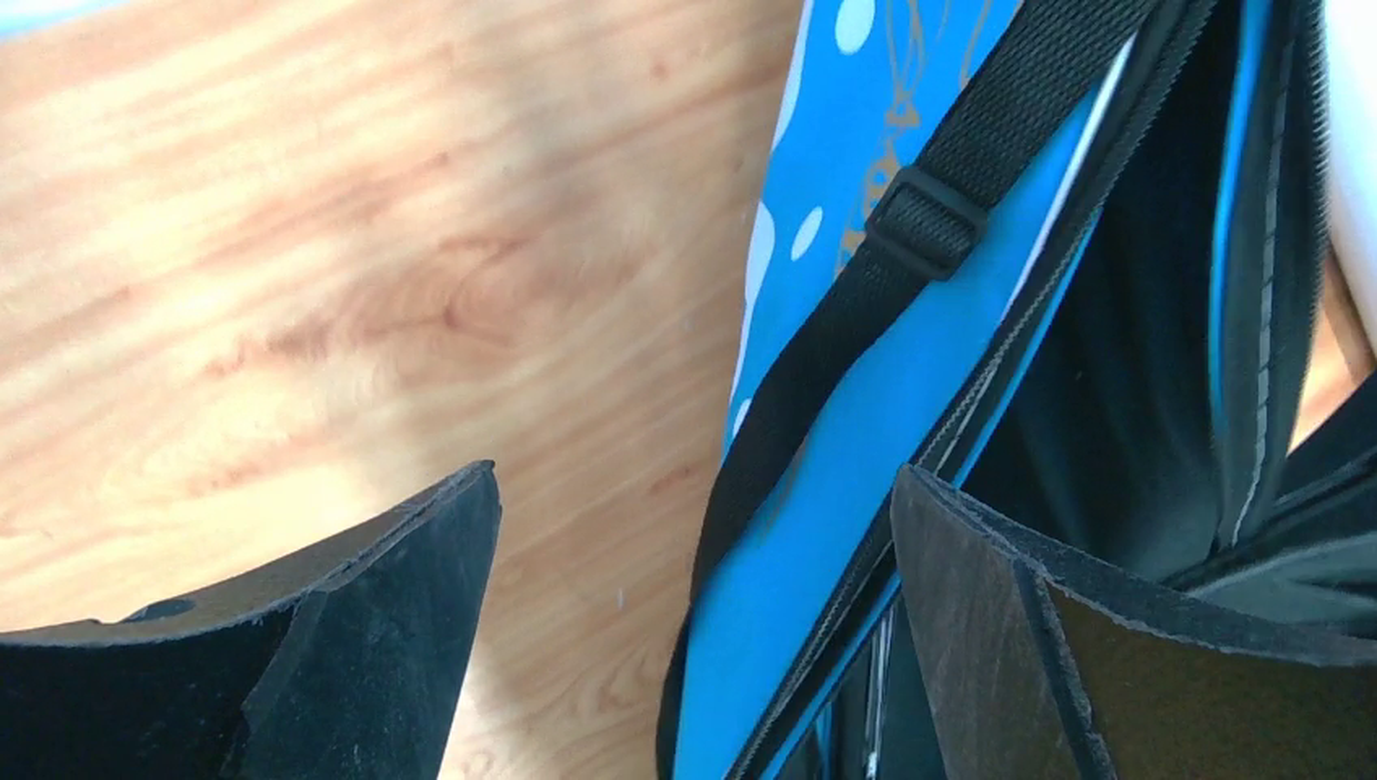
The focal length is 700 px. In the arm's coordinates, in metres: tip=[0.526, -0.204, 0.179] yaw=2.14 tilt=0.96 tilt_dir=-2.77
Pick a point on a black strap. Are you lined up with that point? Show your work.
Black strap: pixel (1054, 52)
Spot straight below the gripper: (590, 450)
Gap right in the picture ≈ 0.059 m
Gap up in the picture ≈ 0.083 m
Picture right, in the arm's axes = (cos(yaw), sin(yaw)) = (cos(2.14), sin(2.14)) = (-0.539, 0.842)
Picture up, in the arm's axes = (-sin(yaw), cos(yaw)) = (-0.842, -0.539)
Move = gap right × picture right + gap up × picture up = 0.059 × (-0.539, 0.842) + 0.083 × (-0.842, -0.539) = (-0.102, 0.005) m
New position = tip + move = (0.526, -0.204) + (-0.102, 0.005) = (0.424, -0.199) m
Distance to move = √((-0.102)² + 0.005²) = 0.102 m
Lined up (within 0.02 m)? 0.102 ≥ 0.02, so no
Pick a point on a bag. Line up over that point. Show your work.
Bag: pixel (1040, 244)
Spot straight below the gripper: (590, 450)
Gap right in the picture ≈ 0.063 m
Gap up in the picture ≈ 0.048 m
Picture right, in the arm's axes = (cos(yaw), sin(yaw)) = (cos(2.14), sin(2.14)) = (-0.539, 0.842)
Picture up, in the arm's axes = (-sin(yaw), cos(yaw)) = (-0.842, -0.539)
Move = gap right × picture right + gap up × picture up = 0.063 × (-0.539, 0.842) + 0.048 × (-0.842, -0.539) = (-0.074, 0.027) m
New position = tip + move = (0.526, -0.204) + (-0.074, 0.027) = (0.452, -0.177) m
Distance to move = √((-0.074)² + 0.027²) = 0.079 m
Already lined up (within 0.02 m)? 0.079 ≥ 0.02, so no
